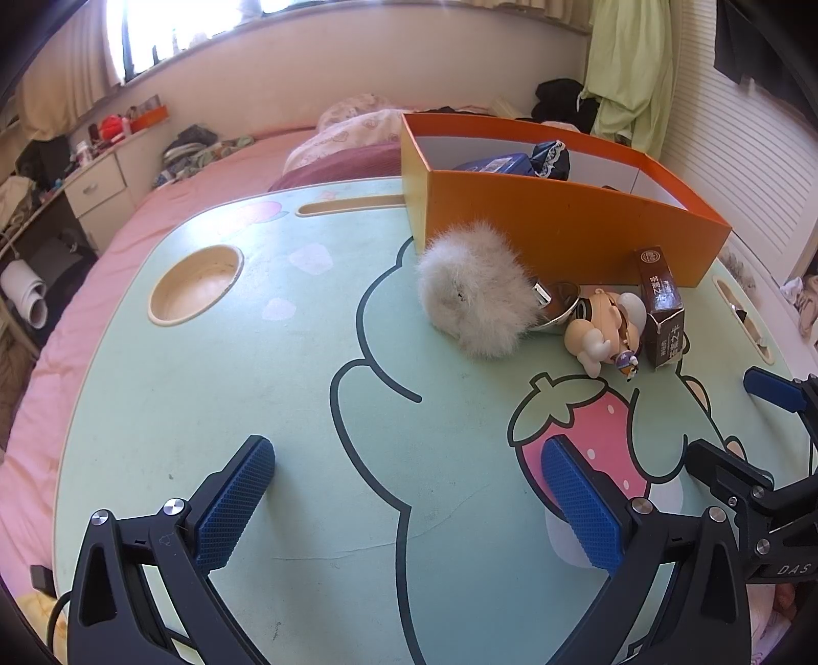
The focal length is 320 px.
Need depth of the green table at (256, 384) from the camera.
[a] 6.5cm [b] 13.0cm [c] 26.2cm
b
Need depth of the pink bed at (215, 179) from the camera.
[a] 76.5cm [b] 38.8cm
a
Need depth of the fluffy pompom at (473, 302) from the camera.
[a] 11.4cm [b] 51.7cm [c] 110.1cm [d] 24.3cm
a
Need depth of the small figurine at (606, 328) from the camera.
[a] 22.3cm [b] 11.3cm [c] 15.9cm
b
Would you mind estimating how wide the fluffy pompom at (473, 302) is?
[a] 2.0cm [b] 3.0cm [c] 1.3cm [d] 4.7cm
d
How far do you reckon the pink bed at (215, 179) is from the fluffy pompom at (473, 302)?
[a] 104.9cm [b] 226.1cm
a
